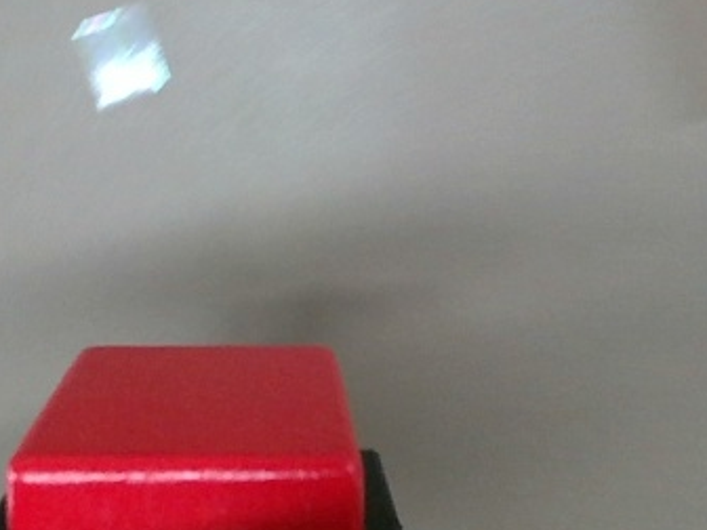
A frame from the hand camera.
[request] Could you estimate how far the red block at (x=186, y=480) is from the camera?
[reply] 0.118 m
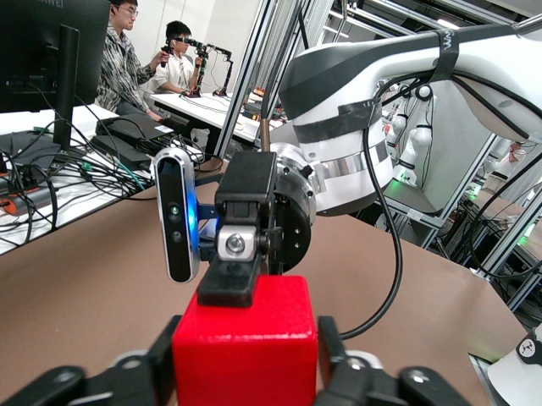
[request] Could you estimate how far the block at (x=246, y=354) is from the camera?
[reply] 0.127 m
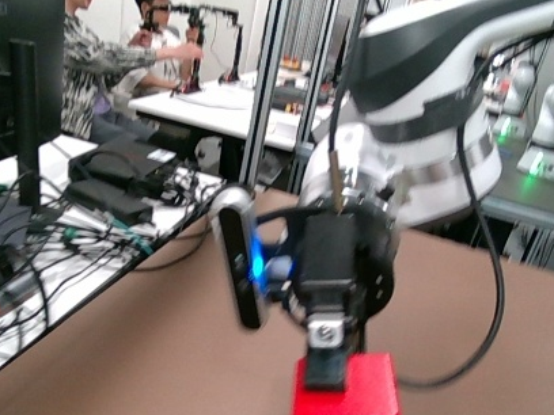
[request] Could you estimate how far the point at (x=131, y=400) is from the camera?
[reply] 0.620 m
